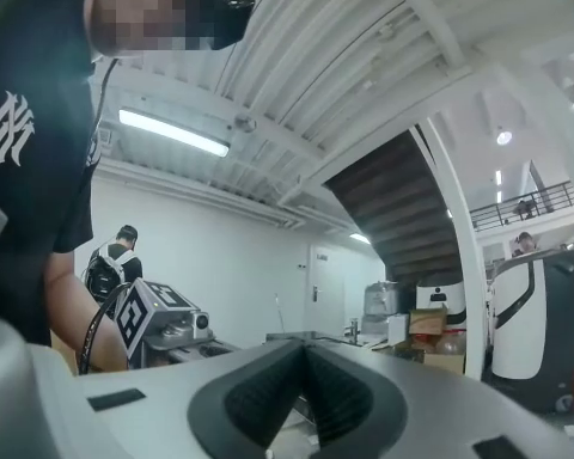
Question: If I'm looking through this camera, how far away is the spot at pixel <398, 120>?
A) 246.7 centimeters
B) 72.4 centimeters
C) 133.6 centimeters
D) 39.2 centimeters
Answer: C)

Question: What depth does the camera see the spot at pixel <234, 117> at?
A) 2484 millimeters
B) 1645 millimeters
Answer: B)

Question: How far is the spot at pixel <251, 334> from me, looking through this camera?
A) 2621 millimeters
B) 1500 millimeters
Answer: A)

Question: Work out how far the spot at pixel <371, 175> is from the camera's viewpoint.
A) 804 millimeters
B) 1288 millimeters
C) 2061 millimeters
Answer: C)

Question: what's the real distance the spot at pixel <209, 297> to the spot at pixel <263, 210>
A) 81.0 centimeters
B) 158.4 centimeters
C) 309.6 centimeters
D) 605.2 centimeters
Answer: B)

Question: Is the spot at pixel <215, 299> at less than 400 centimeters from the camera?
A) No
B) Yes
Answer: B)

